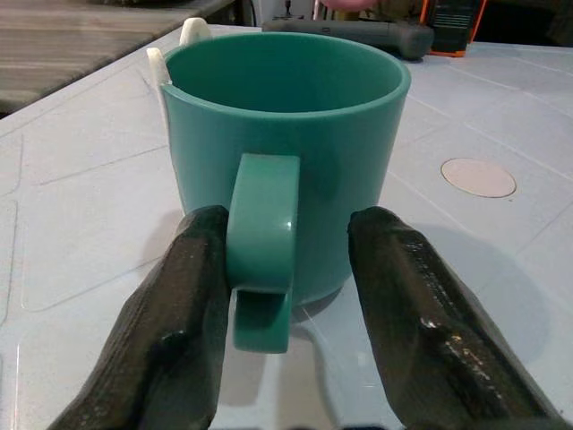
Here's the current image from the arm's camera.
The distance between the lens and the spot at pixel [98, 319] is 16 centimetres.
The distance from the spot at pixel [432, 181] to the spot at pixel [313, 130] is 18 centimetres.
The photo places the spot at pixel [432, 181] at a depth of 24 centimetres.
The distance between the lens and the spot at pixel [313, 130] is 9 centimetres.
